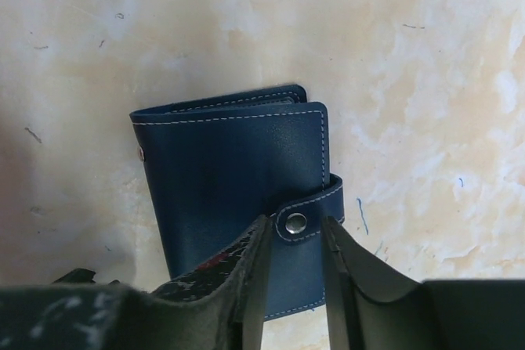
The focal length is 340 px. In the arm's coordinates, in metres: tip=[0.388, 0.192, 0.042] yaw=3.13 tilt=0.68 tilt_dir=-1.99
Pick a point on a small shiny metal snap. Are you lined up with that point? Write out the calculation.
Small shiny metal snap: pixel (295, 223)
Going straight down, the gripper lands at: (294, 218)
Gap right in the image ≈ 0.000 m
Gap up in the image ≈ -0.003 m
Image right, in the arm's axes = (cos(yaw), sin(yaw)) = (cos(3.13), sin(3.13)) = (-1.000, 0.012)
Image up, in the arm's axes = (-sin(yaw), cos(yaw)) = (-0.012, -1.000)
Move = gap right * image right + gap up * image up = 0.000 * (-1.000, 0.012) + (-0.003) * (-0.012, -1.000) = (0.000, 0.003) m
New position = tip + move = (0.388, 0.192) + (0.000, 0.003) = (0.388, 0.195) m
Length of the move = sqrt(0.000^2 + 0.003^2) = 0.003 m
Lined up (within 0.02 m)? 0.003 < 0.02, so yes
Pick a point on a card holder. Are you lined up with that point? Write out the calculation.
Card holder: pixel (235, 148)
Going straight down, the gripper lands at: (294, 218)
Gap right in the image ≈ -0.024 m
Gap up in the image ≈ 0.033 m
Image right, in the arm's axes = (cos(yaw), sin(yaw)) = (cos(3.13), sin(3.13)) = (-1.000, 0.012)
Image up, in the arm's axes = (-sin(yaw), cos(yaw)) = (-0.012, -1.000)
Move = gap right * image right + gap up * image up = -0.024 * (-1.000, 0.012) + 0.033 * (-0.012, -1.000) = (0.024, -0.033) m
New position = tip + move = (0.388, 0.192) + (0.024, -0.033) = (0.412, 0.159) m
Length of the move = sqrt(0.024^2 + (-0.033)^2) = 0.041 m
Lined up (within 0.02 m)? 0.041 >= 0.02, so no
